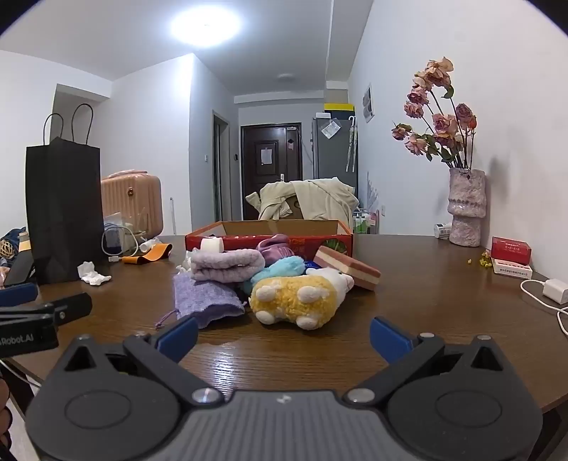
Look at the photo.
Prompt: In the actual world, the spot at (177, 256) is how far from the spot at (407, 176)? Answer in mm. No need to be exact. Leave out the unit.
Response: 1367

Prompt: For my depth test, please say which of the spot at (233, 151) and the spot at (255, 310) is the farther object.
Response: spot at (233, 151)

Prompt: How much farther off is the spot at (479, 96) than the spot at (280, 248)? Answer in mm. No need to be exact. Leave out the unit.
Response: 142

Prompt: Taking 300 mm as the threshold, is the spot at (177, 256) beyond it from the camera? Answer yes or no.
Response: yes

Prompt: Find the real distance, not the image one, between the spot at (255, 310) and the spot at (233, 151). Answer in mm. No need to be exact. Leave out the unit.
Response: 4719

